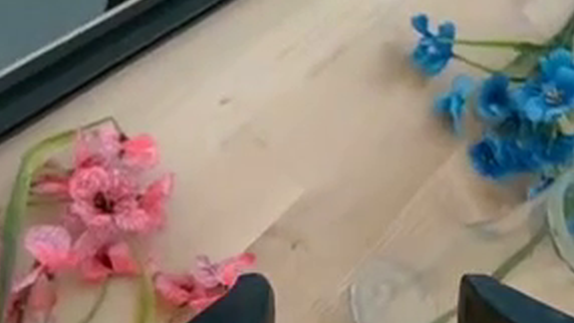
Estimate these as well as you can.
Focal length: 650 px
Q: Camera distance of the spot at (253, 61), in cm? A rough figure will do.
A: Looks like 37 centimeters.
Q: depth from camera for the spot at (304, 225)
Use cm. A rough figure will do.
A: Maybe 34 centimeters.
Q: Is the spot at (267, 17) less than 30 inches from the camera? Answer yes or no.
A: Yes
